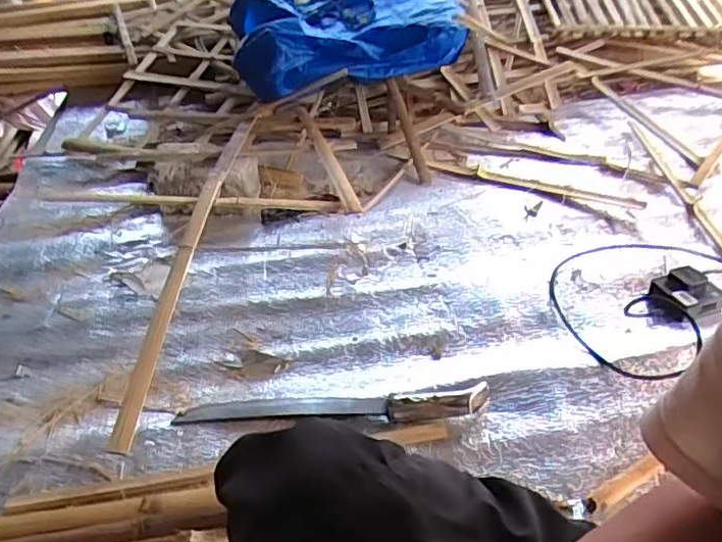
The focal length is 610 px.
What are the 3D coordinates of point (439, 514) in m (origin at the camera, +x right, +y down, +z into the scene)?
(0.059, 0.186, 0.475)

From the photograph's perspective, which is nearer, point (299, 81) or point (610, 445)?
point (610, 445)

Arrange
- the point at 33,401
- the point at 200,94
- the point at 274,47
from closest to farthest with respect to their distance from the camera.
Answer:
the point at 33,401
the point at 274,47
the point at 200,94

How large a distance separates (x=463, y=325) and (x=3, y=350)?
2.241 ft

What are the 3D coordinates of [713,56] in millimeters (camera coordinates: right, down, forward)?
(858, -523, 1505)

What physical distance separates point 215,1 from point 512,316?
124.6cm

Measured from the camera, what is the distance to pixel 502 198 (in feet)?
3.754

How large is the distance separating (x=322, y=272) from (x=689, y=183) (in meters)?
0.715

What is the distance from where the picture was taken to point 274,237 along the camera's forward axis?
1092 millimetres

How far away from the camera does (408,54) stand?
4.199 ft

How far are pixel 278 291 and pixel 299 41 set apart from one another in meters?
0.582

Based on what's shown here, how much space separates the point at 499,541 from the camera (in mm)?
465

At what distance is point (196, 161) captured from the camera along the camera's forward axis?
1142 millimetres

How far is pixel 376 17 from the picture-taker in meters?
1.382

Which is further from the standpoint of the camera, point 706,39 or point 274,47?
point 706,39

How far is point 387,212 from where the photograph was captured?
1152 millimetres

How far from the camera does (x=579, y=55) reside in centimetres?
150.9

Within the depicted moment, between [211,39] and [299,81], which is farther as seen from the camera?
[211,39]

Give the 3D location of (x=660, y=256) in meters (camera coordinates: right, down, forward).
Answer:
(0.475, -0.023, 0.990)

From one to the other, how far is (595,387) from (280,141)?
0.833 meters

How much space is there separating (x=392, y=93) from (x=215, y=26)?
51.6cm

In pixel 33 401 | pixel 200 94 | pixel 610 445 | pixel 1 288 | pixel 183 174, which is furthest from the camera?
pixel 200 94

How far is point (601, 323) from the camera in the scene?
35.84 inches
